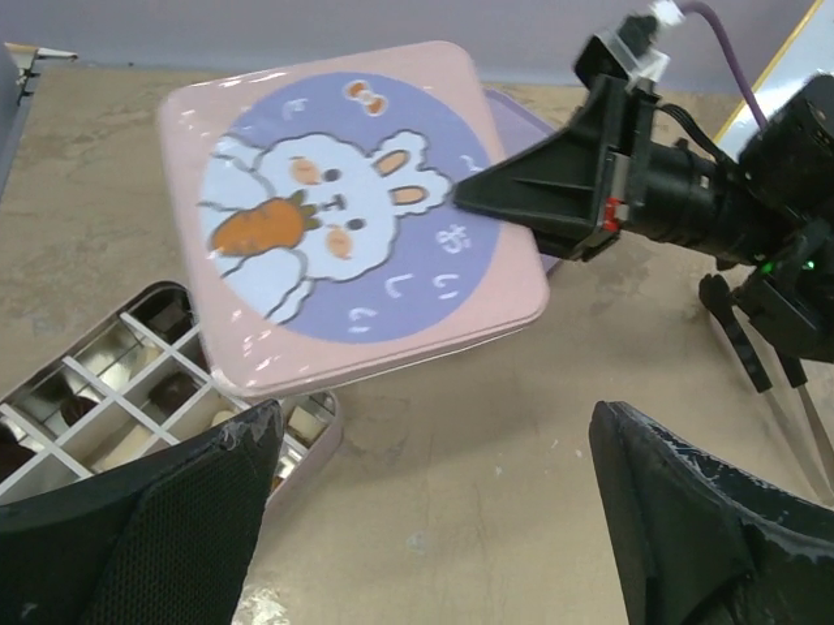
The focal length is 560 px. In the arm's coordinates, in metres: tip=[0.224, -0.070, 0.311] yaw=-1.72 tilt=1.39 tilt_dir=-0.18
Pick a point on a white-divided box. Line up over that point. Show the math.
White-divided box: at (127, 396)
Where the gripper would land: (402, 573)
Offset right in the picture ≈ -0.197 m
Offset up in the picture ≈ 0.100 m
Picture right, in the arm's axes = (cos(yaw), sin(yaw)) = (cos(-1.72), sin(-1.72)) = (-0.149, -0.989)
Picture up, in the arm's axes = (-sin(yaw), cos(yaw)) = (0.989, -0.149)
Move = offset right · picture right + offset up · picture up = -0.197 · (-0.149, -0.989) + 0.100 · (0.989, -0.149) = (0.128, 0.180) m
Goal = tip + move = (0.224, -0.070) + (0.128, 0.180) = (0.352, 0.110) m
Length of the move = √(0.128² + 0.180²) = 0.221 m
Lined up before the move (within 0.02 m)? 0.221 ≥ 0.02, so no
